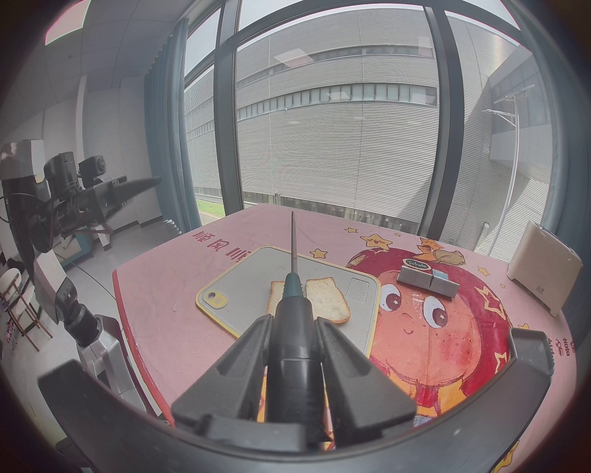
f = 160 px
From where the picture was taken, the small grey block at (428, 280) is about 23 centimetres away.
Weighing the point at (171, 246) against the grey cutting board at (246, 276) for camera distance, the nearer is the grey cutting board at (246, 276).
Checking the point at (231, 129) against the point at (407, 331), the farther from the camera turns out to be the point at (231, 129).
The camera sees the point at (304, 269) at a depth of 29 centimetres.
